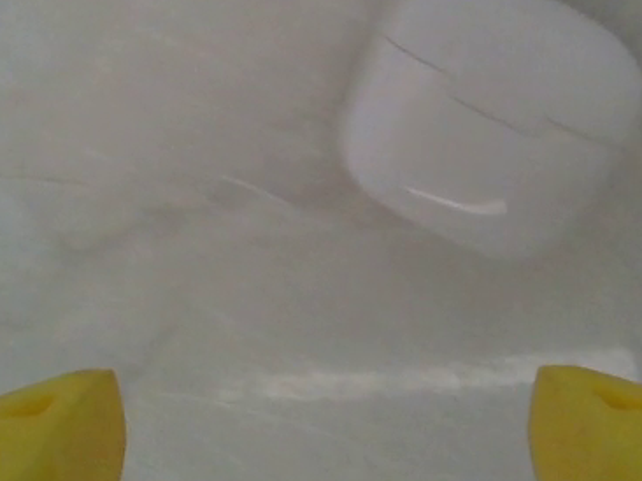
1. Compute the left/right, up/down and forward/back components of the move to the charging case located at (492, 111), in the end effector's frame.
Right by 28 mm / up by 28 mm / forward by 36 mm.
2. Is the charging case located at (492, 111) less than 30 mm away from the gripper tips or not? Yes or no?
No.
